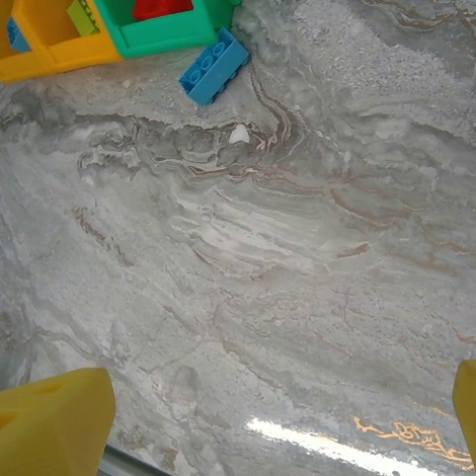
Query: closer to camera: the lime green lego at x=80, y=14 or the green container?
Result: The green container
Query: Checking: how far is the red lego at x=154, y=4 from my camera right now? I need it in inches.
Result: 15.2 inches
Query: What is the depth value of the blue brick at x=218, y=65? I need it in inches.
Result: 13.3 inches
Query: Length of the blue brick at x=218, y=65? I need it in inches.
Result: 2.4 inches
